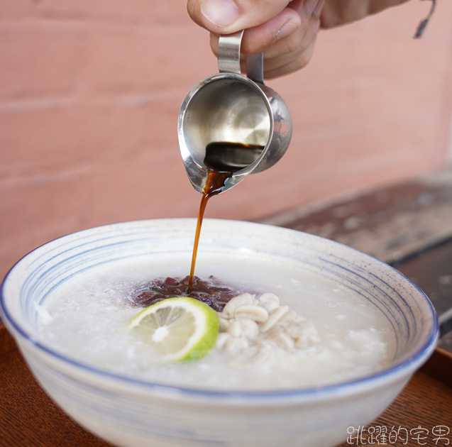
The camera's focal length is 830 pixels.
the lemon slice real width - 1.4in
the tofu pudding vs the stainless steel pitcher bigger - the tofu pudding
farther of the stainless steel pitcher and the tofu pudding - the stainless steel pitcher
